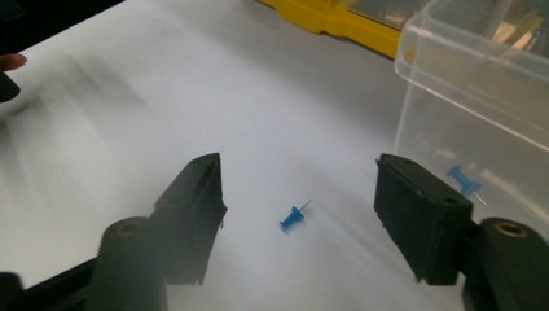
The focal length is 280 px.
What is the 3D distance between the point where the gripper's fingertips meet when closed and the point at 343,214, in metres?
0.06

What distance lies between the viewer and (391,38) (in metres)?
0.20

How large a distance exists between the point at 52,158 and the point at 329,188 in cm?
22.4

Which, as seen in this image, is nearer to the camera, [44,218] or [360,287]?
[360,287]

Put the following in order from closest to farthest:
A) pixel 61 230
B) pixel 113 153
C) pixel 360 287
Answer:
pixel 360 287 < pixel 61 230 < pixel 113 153

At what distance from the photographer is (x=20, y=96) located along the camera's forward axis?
0.29 metres

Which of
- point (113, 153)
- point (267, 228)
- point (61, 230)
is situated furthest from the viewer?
point (113, 153)

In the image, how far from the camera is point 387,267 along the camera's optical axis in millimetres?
139

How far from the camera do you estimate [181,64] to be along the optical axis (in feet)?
0.89

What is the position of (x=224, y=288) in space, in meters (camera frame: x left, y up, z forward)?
(0.026, -0.071, 0.149)

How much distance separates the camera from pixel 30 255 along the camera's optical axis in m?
0.18

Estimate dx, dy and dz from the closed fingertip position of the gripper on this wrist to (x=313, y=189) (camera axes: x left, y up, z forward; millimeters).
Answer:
(-15, -15, 58)

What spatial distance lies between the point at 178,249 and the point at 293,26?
25.1cm

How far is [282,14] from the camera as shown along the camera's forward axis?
275 mm

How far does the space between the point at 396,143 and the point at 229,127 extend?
0.384 ft

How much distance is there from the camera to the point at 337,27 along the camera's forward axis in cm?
23.0

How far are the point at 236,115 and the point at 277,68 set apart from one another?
0.194ft

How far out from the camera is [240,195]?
0.587 feet

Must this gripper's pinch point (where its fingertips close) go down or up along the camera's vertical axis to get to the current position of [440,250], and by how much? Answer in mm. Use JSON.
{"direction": "down", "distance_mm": 17}

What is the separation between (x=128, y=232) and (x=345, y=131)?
0.15 metres

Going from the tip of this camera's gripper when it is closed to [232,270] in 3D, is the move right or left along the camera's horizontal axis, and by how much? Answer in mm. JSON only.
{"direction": "left", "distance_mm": 32}

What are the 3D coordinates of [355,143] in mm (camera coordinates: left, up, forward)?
(-53, 8, 183)

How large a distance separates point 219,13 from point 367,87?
7.69 inches

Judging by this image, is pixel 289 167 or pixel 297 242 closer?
pixel 297 242

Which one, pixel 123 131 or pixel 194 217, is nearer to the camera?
pixel 194 217

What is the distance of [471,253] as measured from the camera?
0.208ft

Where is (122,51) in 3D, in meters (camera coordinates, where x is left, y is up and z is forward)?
(0.164, 0.112, 0.303)
